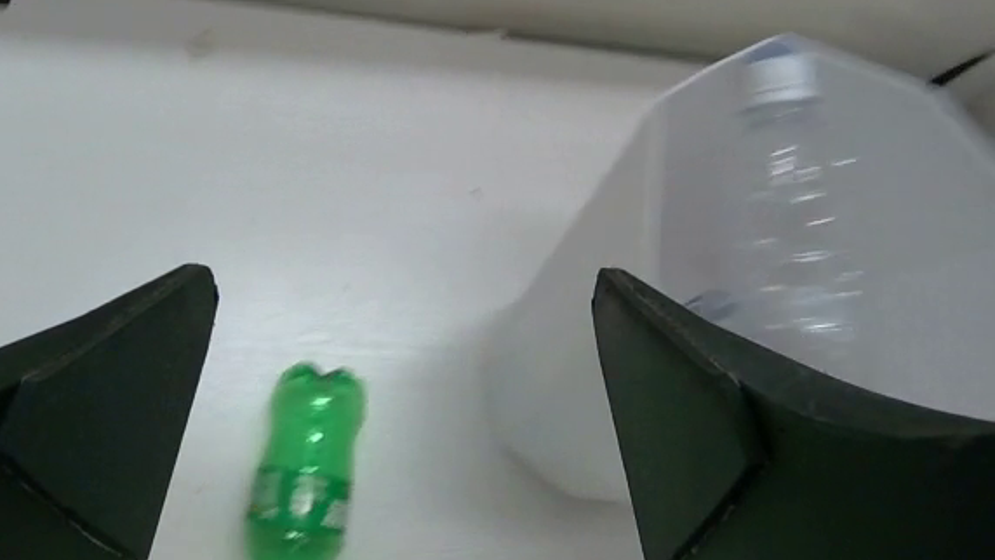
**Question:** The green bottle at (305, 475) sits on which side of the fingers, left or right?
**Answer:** left

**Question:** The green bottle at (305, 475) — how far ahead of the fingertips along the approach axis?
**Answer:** 4.9 centimeters

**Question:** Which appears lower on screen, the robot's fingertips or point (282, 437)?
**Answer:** point (282, 437)

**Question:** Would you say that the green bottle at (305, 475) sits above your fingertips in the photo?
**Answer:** no

